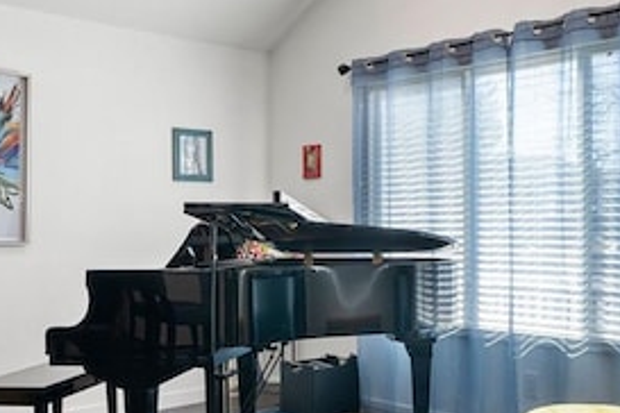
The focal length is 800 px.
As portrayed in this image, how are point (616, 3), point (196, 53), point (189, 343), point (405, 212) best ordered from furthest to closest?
point (196, 53)
point (405, 212)
point (616, 3)
point (189, 343)

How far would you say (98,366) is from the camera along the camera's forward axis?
3107 mm

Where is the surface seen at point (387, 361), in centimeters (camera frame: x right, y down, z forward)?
(46, 91, 462)

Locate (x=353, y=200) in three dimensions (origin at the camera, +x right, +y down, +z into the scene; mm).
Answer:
(270, -30, 4830)

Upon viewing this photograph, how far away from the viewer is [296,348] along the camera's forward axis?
5.15 metres

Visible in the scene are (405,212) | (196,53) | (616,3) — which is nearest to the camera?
(616,3)

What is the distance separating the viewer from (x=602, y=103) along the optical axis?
3508mm

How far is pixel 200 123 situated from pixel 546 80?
7.90 ft

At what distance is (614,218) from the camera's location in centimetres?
345

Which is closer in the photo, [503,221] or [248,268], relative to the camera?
[248,268]

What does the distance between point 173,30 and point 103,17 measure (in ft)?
1.52

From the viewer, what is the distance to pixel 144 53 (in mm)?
5116

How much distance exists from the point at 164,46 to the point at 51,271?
5.11 feet

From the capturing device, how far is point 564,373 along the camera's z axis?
3.65m

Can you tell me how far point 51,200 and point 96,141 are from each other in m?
0.44

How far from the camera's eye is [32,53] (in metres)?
4.67

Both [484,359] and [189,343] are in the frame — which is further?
[484,359]

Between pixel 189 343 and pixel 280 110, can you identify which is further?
pixel 280 110

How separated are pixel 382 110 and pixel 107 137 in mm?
1641

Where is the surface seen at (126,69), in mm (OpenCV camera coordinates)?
(-1084, -818, 5031)

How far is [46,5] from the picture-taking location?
184 inches

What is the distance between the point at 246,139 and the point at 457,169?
1.81 m

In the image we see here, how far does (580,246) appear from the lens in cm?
360
